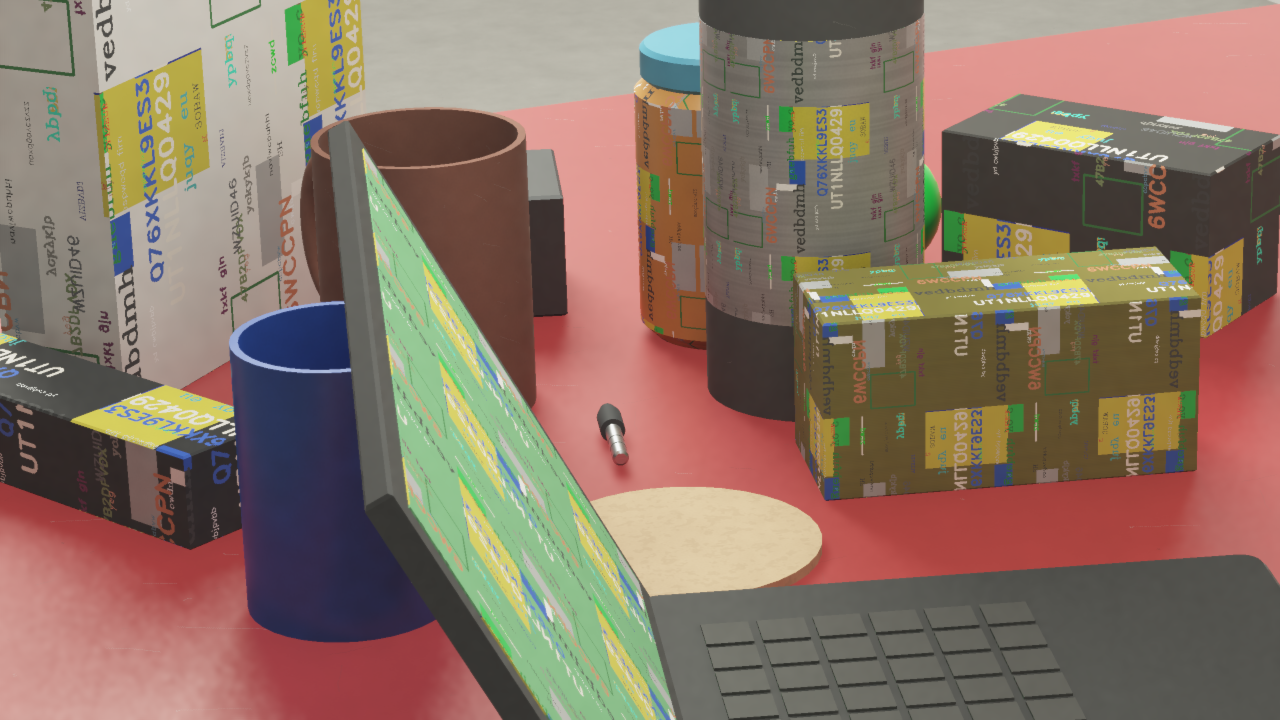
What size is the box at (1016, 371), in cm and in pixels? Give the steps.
True size ≈ 15.2 cm
Endpoints: (795, 387), (1199, 358)
Size in the image = √((1199 − 795)² + (387 − 358)²) = 405 px
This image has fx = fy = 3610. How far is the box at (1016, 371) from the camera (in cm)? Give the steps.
Distance from the camera = focal length × true size ÷ size in the image = 3610 × 15.2 ÷ 405 = 135.5 cm
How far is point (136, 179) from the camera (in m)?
1.43
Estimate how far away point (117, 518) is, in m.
1.34
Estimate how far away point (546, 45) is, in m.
4.85
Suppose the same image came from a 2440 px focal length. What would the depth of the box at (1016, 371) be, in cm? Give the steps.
Distance from the camera = focal length × true size ÷ size in the image = 2440 × 15.2 ÷ 405 = 91.6 cm
